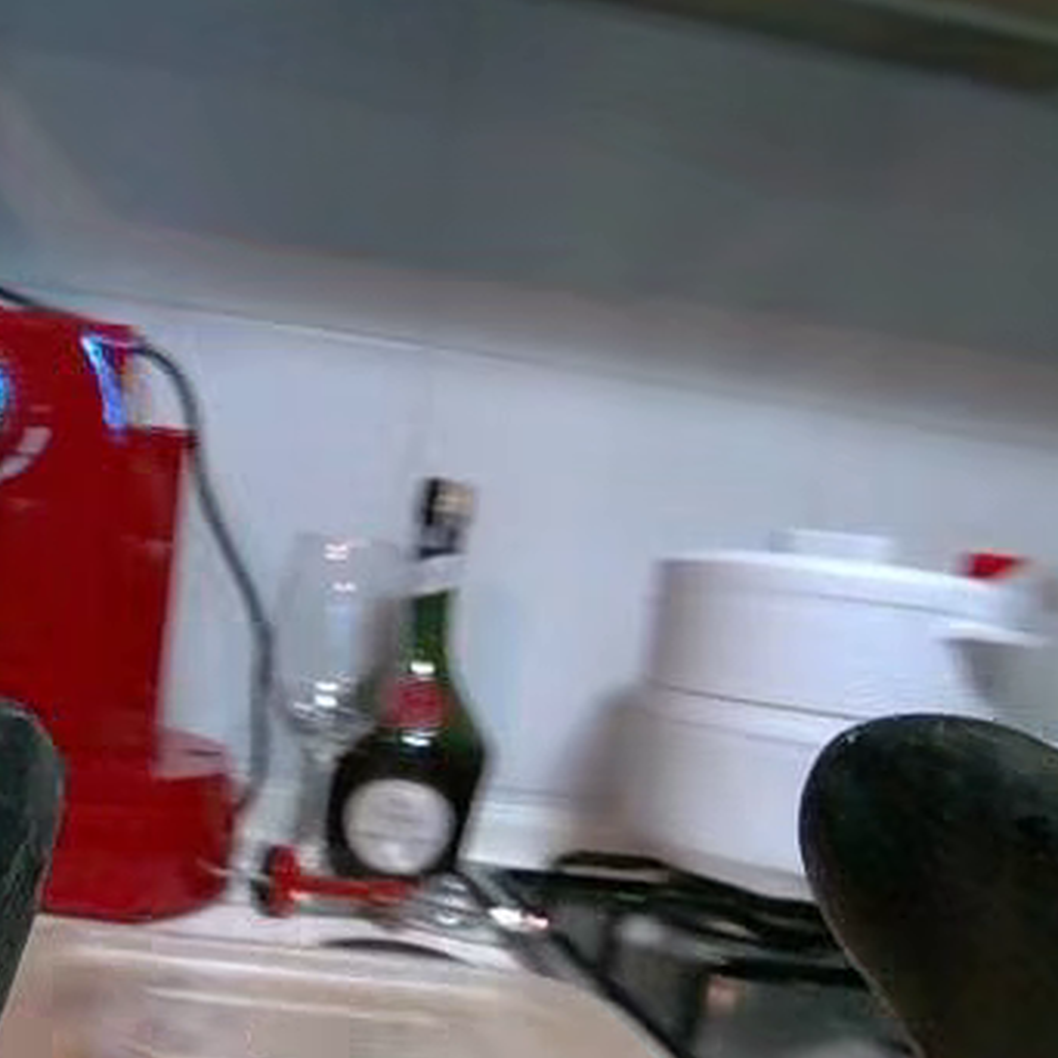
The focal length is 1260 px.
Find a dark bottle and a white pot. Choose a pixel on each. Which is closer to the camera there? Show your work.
Dark bottle: at (406, 778), depth ≈ 70.6 cm
White pot: at (839, 638), depth ≈ 61.3 cm
Compare the depths: 61.3 < 70.6
Closer: white pot
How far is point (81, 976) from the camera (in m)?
0.333
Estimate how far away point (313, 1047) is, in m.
0.318
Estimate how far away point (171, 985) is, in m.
0.337
